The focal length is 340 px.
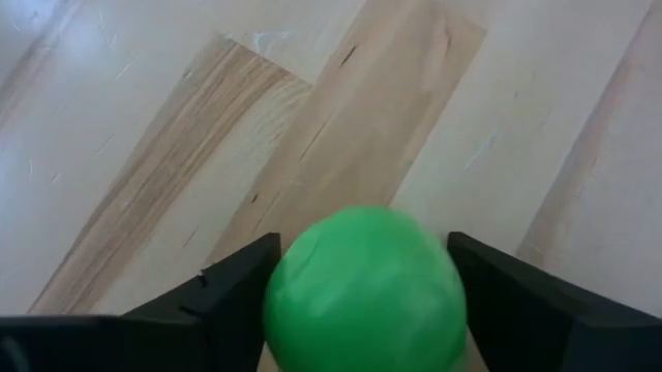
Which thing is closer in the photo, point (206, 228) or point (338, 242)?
point (338, 242)

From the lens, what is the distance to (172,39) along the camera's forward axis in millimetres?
120

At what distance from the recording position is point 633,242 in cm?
11.0

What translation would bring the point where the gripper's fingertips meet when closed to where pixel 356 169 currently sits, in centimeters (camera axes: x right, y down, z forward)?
(-0.2, -2.6, 0.5)

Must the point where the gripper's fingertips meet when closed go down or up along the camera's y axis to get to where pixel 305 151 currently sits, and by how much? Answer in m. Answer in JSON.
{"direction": "up", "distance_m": 0.032}

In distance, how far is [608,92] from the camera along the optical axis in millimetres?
114

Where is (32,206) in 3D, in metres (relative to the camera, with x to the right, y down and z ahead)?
(-0.107, 0.006, 0.117)

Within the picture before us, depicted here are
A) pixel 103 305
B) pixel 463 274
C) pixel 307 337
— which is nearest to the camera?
pixel 307 337

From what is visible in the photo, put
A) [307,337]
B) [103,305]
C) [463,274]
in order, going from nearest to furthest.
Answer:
1. [307,337]
2. [463,274]
3. [103,305]

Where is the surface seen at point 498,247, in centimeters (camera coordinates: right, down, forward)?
(5.5, 1.9, 11.1)

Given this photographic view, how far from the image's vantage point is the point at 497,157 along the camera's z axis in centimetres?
11.4

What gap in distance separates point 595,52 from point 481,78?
41mm

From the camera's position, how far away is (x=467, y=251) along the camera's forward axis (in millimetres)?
92

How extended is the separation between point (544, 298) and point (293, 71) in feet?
0.326

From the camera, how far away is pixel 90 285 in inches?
4.52

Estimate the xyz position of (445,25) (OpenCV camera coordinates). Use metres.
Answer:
(0.039, -0.058, 0.118)

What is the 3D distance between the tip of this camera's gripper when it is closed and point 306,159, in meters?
0.036

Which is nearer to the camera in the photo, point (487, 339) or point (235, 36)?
point (487, 339)

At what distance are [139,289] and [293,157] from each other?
7.0 centimetres

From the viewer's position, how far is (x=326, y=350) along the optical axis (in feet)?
0.238

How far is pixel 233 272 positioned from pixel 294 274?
14 mm

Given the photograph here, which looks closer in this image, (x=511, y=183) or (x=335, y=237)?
(x=335, y=237)

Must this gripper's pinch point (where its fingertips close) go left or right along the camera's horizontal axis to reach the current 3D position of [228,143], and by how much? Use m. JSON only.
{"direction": "left", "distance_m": 0.047}

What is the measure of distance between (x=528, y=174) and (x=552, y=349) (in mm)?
67

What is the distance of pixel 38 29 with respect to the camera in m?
0.122

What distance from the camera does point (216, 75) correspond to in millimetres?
119

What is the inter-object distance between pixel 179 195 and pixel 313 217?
0.048 meters
